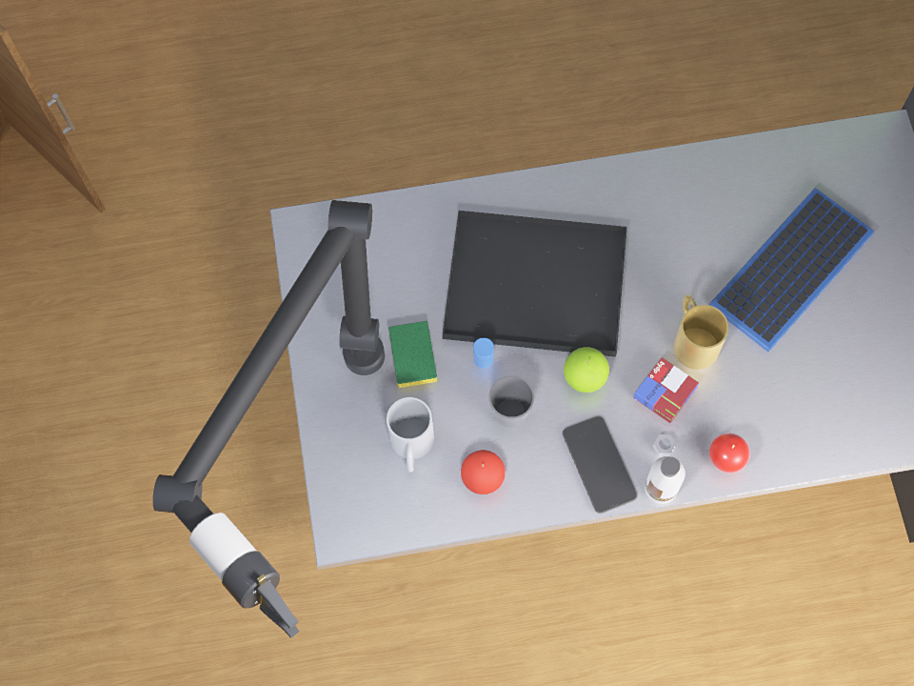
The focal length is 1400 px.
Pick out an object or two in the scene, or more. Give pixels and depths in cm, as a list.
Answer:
- sponge (412, 353): 238.4 cm
- mug (410, 429): 235.7 cm

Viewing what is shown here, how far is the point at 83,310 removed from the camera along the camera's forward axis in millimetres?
3152

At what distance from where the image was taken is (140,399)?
3071mm

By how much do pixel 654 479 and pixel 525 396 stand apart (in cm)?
26.3

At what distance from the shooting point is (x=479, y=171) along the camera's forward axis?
3261 millimetres

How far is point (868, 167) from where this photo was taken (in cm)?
252.6

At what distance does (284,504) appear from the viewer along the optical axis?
117.30 inches

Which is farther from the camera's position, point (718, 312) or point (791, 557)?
point (791, 557)

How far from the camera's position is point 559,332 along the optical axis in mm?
2417

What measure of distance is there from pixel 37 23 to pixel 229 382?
3.527ft

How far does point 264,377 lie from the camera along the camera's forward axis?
2034 millimetres

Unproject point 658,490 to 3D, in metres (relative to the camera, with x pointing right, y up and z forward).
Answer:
(0.322, -0.235, 2.242)

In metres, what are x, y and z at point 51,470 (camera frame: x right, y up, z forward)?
(-0.872, -0.273, 3.016)

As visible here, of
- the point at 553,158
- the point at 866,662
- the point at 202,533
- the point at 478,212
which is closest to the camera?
the point at 202,533

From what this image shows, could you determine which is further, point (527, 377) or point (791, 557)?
point (791, 557)

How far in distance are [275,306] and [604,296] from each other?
96.9 centimetres

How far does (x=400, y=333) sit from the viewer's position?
2.398 metres

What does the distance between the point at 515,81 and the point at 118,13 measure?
3.251 ft
